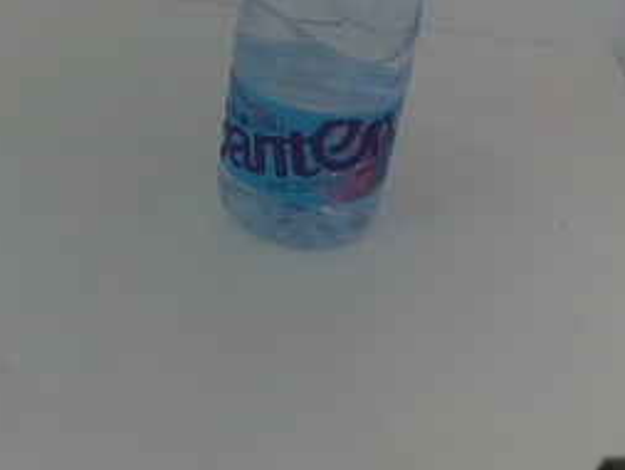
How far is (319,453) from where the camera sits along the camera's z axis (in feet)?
1.119

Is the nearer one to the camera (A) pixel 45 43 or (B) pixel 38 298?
(B) pixel 38 298

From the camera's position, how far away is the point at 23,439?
320mm

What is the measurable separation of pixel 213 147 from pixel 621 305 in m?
0.177

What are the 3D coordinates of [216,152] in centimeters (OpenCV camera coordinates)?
(-4.2, -3.6, 48.6)

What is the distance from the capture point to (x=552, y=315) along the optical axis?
42.8cm

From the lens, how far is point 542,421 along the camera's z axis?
0.374m

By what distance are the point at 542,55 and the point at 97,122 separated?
0.273 metres

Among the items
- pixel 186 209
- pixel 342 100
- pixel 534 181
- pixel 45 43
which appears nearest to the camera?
pixel 342 100

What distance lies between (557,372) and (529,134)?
0.605 feet

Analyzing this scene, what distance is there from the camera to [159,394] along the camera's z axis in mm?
348

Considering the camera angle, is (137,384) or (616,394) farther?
(616,394)

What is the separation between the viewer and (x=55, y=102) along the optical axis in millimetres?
497

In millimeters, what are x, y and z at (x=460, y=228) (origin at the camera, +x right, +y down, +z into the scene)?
(60, -2, 468)

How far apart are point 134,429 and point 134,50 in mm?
273

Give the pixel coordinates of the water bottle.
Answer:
(329, 48)

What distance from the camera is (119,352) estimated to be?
36.1 cm

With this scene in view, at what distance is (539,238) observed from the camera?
0.474 metres
